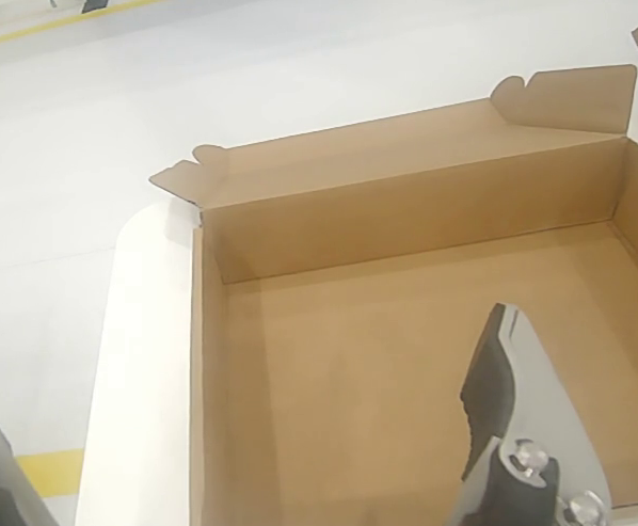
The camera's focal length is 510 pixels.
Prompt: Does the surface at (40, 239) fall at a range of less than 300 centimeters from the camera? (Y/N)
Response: Y

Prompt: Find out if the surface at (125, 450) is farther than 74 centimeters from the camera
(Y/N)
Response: N

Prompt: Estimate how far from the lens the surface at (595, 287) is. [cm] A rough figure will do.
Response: 38 centimeters, roughly.

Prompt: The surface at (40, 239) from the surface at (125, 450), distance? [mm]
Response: I'd say 1468 millimeters.

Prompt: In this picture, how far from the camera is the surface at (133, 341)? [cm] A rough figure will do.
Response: It's roughly 38 centimeters from the lens.

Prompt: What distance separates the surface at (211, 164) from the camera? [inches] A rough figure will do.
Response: Somewhere near 23 inches.

